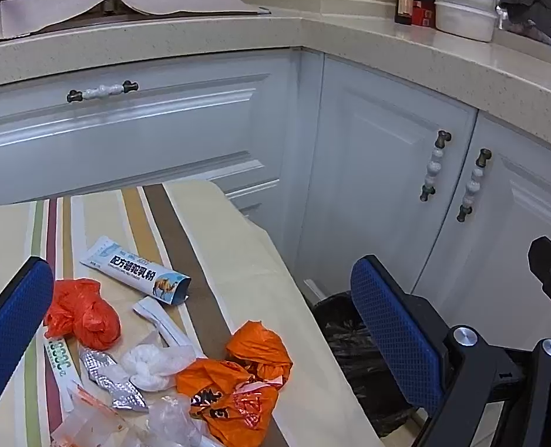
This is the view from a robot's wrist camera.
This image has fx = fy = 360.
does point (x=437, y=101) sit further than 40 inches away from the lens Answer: no
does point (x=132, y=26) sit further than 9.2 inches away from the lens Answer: yes
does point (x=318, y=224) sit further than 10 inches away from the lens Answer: yes
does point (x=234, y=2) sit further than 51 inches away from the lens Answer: no
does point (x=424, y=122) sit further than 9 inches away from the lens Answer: yes
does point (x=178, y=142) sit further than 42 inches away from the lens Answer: no
